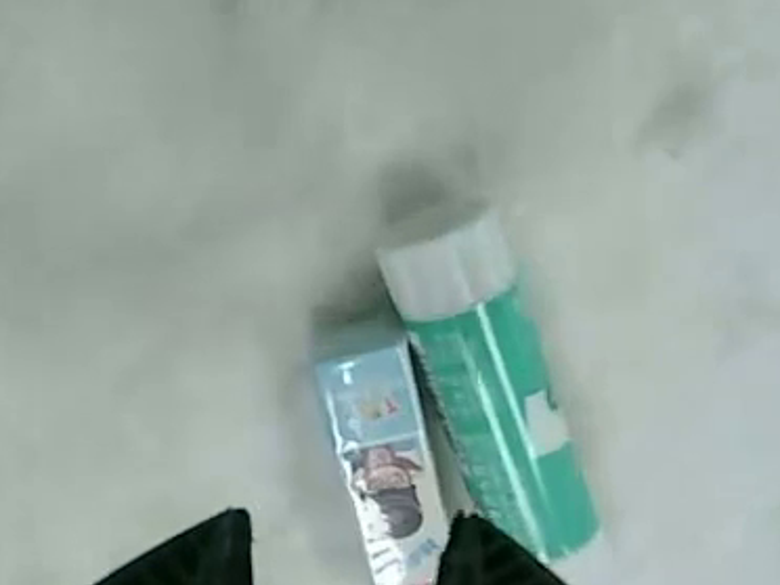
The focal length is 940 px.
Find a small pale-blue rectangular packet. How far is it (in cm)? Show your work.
Position in the image: (382, 489)
Edge pixels: (347, 489), (437, 468)
Size in the image = √((437 - 347)² + (489 - 468)²) = 92 px
True size ≈ 1.6 cm
Depth = focal length · true size / size in the image = 940 · 1.6 / 92 = 16.3 cm
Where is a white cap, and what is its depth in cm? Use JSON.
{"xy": [449, 265], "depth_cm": 14.8}
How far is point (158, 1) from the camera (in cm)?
14.6
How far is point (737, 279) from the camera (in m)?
0.166
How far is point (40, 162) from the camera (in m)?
0.155
